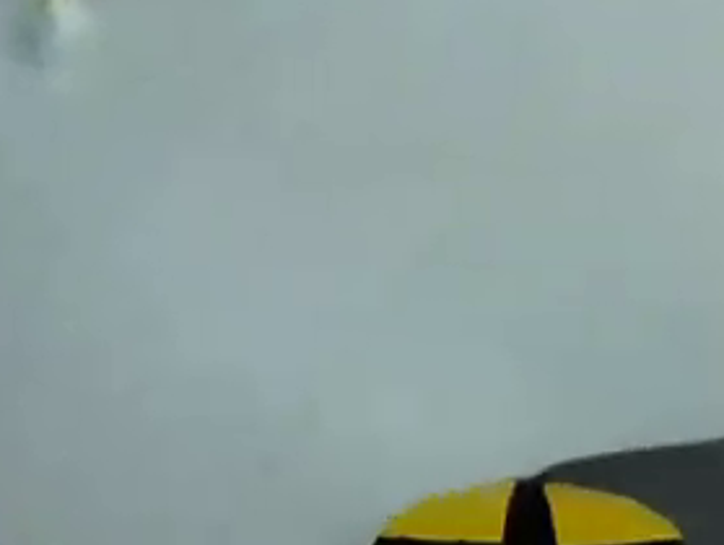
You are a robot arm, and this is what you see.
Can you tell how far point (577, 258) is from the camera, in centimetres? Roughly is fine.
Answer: 28
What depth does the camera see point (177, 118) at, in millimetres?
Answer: 345
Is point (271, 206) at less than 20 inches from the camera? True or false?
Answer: True
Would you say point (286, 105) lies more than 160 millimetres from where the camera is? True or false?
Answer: True
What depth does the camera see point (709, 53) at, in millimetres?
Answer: 432
